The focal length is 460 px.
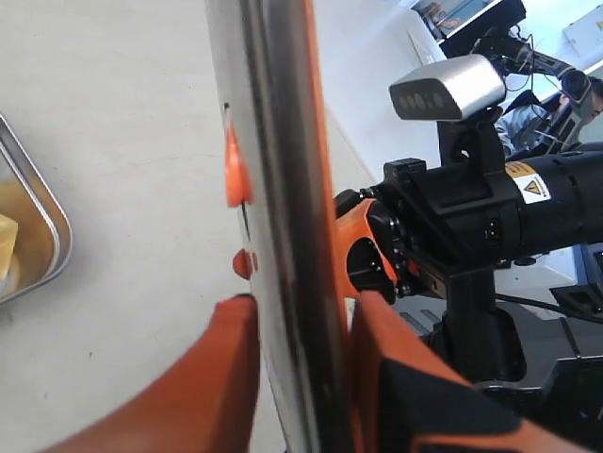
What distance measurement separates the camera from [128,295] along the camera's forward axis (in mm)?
388

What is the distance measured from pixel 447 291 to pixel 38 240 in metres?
0.261

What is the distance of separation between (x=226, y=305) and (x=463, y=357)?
367 mm

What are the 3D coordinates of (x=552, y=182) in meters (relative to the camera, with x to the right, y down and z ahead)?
(0.139, -0.012, 0.258)

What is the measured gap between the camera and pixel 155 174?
483mm

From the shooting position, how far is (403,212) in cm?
25.6

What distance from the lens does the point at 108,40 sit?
541 millimetres

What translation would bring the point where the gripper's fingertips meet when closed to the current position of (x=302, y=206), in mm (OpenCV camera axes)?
(-1, -32, -38)

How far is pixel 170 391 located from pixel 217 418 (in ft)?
0.034

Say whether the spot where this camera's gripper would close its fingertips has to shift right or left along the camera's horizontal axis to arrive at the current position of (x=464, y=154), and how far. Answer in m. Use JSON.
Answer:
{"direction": "right", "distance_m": 0.089}

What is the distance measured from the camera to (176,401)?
7.1cm

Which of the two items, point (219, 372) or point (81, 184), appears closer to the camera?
point (219, 372)

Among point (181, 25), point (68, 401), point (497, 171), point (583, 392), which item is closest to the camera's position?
point (497, 171)

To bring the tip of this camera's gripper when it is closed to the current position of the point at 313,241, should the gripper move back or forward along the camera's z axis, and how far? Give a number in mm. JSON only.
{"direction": "back", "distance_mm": 36}

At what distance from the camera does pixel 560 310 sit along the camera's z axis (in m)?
0.431

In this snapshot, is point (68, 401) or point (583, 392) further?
point (583, 392)

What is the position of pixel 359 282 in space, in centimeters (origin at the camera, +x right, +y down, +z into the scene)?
(3.3, 4.3, 26.0)

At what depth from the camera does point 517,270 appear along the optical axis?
1244mm

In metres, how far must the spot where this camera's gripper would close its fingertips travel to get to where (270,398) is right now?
0.344

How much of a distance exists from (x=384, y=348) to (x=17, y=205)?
0.311 meters

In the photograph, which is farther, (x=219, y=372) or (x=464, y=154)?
(x=464, y=154)

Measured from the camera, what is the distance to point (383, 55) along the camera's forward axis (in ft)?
3.887

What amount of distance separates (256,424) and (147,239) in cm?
19.2

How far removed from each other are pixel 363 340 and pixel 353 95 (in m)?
0.844

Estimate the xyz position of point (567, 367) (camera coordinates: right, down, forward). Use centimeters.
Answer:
(22.7, 13.7, 39.7)

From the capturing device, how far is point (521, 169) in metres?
0.264

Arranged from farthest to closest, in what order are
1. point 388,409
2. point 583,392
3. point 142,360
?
point 583,392 → point 142,360 → point 388,409
